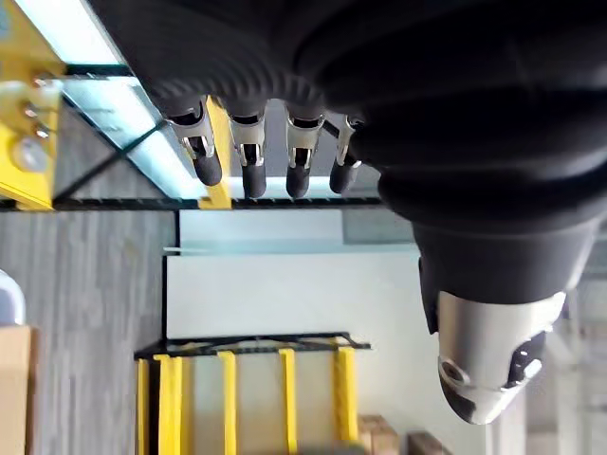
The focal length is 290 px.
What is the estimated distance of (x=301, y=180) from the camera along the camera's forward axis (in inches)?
7.77

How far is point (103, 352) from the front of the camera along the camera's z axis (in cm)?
141.5

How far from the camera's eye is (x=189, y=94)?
91 millimetres

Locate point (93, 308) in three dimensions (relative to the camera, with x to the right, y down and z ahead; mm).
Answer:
(-1024, 340, 1350)

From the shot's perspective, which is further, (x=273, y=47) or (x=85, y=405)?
(x=85, y=405)

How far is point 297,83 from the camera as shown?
74mm

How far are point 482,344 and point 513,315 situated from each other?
0.02 metres

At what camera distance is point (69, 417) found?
114.3 centimetres

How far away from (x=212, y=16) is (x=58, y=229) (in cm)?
146.4

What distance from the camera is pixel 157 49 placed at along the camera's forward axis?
6.8cm

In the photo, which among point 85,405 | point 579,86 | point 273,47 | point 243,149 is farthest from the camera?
point 85,405

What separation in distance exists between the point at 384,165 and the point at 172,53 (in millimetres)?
58

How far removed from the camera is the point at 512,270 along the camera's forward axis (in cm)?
6.6

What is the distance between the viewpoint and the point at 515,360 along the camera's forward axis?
0.315 ft

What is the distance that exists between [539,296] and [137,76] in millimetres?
120

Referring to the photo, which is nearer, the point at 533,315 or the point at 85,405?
the point at 533,315

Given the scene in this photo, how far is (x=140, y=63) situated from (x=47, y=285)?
1389 mm

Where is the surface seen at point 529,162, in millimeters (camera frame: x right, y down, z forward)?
(37, -13, 49)

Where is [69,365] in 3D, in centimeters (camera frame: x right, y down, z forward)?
(-98.8, 52.9, 116.9)

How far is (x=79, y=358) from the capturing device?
1225mm

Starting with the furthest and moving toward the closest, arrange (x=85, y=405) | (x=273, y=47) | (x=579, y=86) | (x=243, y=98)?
(x=85, y=405) → (x=243, y=98) → (x=273, y=47) → (x=579, y=86)

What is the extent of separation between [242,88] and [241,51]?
1.5 centimetres

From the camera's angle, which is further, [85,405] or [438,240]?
[85,405]
